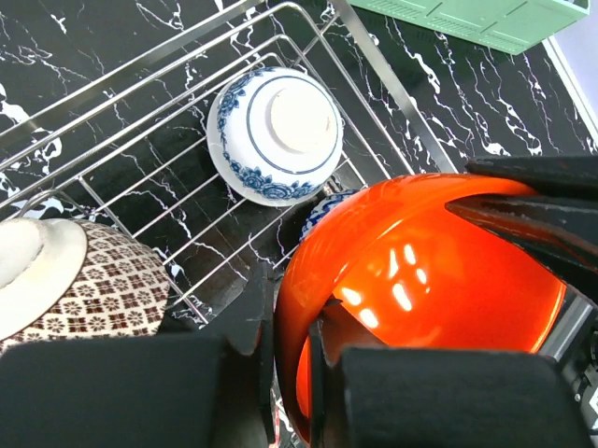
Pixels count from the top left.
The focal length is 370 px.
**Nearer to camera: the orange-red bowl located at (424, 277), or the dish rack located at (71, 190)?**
the orange-red bowl

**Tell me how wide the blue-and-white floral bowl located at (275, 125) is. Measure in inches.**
4.2 in

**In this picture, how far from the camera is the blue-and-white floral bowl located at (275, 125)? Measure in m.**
0.258 m

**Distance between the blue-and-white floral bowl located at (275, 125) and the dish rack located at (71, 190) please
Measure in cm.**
16.8 cm

